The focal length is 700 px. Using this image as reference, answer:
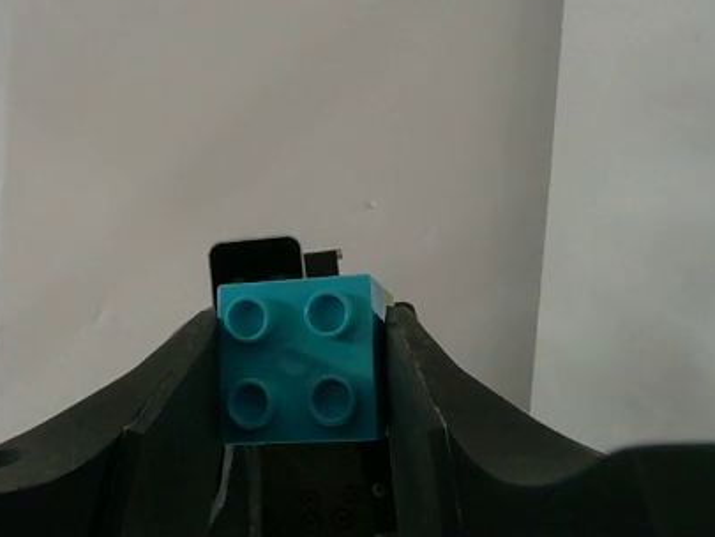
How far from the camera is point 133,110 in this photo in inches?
27.34

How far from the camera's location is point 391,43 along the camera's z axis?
0.70m

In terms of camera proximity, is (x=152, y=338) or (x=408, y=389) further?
(x=152, y=338)

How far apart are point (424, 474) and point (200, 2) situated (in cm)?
68.8

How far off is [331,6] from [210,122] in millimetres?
169

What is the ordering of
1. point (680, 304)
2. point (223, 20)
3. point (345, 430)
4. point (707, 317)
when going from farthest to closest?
point (223, 20)
point (680, 304)
point (707, 317)
point (345, 430)

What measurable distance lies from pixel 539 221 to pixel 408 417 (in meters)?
0.66

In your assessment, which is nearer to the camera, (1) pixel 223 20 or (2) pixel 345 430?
(2) pixel 345 430

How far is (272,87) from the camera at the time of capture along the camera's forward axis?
0.70m

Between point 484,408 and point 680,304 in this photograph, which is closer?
point 484,408

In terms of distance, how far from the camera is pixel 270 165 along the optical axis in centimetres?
71.0

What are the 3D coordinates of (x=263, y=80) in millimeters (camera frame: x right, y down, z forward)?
(-95, -191, 698)

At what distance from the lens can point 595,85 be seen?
0.56 m

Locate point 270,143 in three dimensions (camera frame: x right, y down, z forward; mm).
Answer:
(-89, -128, 707)

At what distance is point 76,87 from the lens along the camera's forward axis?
688mm

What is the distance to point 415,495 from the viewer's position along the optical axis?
0.09m

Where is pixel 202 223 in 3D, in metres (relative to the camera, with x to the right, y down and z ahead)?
(-0.161, -0.047, 0.715)

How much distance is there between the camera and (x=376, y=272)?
73.4cm

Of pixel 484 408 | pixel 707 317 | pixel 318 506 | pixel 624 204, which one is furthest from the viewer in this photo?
pixel 624 204

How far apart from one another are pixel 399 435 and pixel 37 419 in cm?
72.4

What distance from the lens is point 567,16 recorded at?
25.11 inches

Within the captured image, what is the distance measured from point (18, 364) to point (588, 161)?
0.60 m

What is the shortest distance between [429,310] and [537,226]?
0.466 ft
